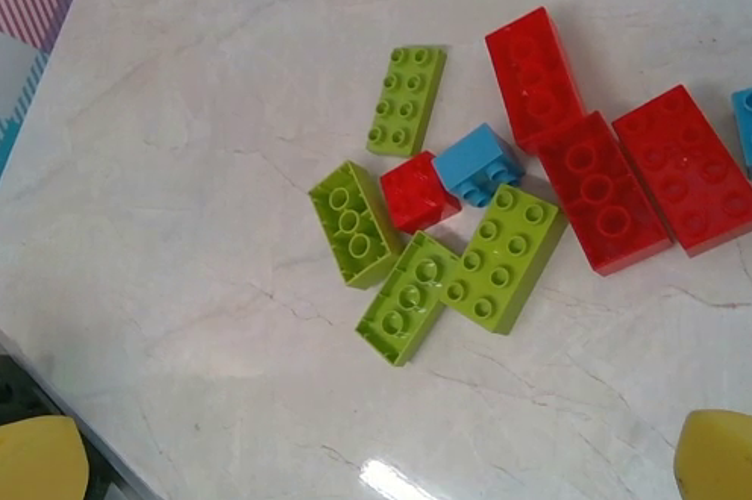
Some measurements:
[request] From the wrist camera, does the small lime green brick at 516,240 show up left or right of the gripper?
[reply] right
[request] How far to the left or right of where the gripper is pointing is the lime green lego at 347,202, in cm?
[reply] 1.4 cm to the left
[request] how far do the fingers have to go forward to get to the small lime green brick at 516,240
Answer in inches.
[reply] 6.7 in
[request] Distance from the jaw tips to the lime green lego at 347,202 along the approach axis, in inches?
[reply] 9.0 in
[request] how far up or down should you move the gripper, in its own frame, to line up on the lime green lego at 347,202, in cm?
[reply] 6.3 cm down
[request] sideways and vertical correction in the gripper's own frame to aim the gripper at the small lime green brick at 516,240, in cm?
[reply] 6.4 cm to the right / 5.4 cm down
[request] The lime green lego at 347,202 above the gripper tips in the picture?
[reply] yes
